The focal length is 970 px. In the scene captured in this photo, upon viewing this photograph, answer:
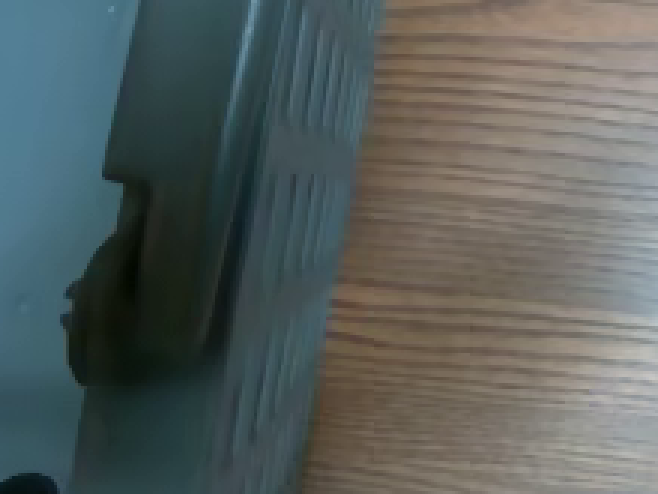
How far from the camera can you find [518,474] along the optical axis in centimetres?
38.5

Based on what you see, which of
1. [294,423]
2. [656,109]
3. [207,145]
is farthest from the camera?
[656,109]

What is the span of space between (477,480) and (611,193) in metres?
0.126

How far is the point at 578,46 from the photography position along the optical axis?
1.227 feet

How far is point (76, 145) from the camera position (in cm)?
41.6

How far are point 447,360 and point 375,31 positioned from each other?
0.432ft

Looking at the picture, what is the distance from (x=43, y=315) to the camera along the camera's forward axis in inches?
16.60

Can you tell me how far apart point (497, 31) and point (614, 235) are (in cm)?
9.4

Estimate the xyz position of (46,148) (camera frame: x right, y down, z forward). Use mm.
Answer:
(-107, -40, 418)

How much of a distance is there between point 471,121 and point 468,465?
137mm

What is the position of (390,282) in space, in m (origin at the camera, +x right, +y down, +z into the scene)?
(0.026, 0.014, 0.393)

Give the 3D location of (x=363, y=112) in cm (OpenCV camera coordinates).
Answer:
(1.5, -5.2, 38.4)

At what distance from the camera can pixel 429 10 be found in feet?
1.267

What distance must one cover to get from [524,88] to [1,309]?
0.733 feet

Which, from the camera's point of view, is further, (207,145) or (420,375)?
(420,375)

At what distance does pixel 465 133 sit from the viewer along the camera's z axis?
0.385 meters

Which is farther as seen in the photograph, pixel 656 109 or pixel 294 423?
pixel 656 109

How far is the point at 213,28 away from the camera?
128mm

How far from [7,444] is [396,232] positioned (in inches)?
6.81

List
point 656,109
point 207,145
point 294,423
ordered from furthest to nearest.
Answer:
point 656,109 → point 294,423 → point 207,145

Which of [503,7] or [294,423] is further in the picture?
[503,7]

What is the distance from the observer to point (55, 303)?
1.380 ft

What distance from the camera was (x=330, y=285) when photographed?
373 mm
